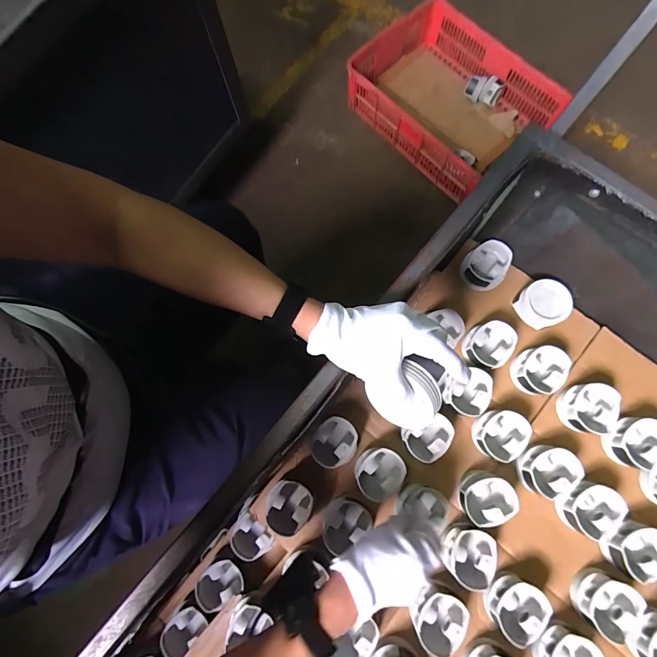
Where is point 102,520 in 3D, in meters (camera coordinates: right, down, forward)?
(-0.276, 0.235, 0.436)

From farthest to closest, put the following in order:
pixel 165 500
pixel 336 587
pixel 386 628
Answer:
pixel 386 628 > pixel 165 500 > pixel 336 587

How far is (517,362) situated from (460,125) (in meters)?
1.105

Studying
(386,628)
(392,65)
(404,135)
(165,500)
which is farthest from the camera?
(392,65)

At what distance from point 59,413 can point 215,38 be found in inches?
30.82

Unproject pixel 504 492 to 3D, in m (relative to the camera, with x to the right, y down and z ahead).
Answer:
(0.269, 0.251, 0.546)

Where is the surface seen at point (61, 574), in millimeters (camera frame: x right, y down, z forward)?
(-308, 283, 411)

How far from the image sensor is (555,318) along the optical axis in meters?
0.586

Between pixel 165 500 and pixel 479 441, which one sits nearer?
pixel 165 500

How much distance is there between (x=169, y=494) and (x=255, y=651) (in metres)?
0.205

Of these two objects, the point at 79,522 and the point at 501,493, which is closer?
the point at 79,522

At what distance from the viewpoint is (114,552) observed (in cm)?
44.5

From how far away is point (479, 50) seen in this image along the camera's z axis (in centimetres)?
115.5

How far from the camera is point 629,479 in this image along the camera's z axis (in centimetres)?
55.6

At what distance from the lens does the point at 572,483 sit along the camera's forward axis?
0.540 m

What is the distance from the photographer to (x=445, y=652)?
487mm

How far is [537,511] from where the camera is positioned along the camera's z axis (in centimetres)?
57.7

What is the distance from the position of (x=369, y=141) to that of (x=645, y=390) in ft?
3.456

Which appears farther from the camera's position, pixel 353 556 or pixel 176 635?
pixel 176 635

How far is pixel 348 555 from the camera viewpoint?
40.4 centimetres

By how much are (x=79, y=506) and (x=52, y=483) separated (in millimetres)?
87

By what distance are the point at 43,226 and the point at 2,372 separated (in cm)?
12.0

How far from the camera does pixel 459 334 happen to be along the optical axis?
605 mm
